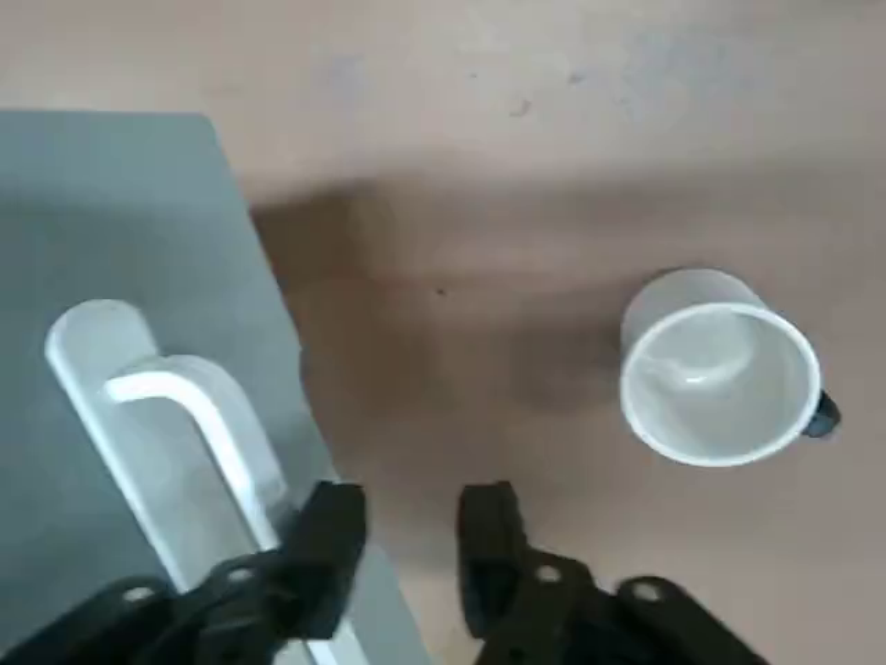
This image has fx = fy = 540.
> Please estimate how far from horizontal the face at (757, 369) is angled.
88 degrees
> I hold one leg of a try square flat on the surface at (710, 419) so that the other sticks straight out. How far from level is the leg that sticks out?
1 degree
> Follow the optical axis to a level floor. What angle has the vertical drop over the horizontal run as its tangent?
63 degrees
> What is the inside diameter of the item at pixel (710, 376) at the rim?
8.6 cm
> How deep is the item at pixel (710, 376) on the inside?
8.7 cm
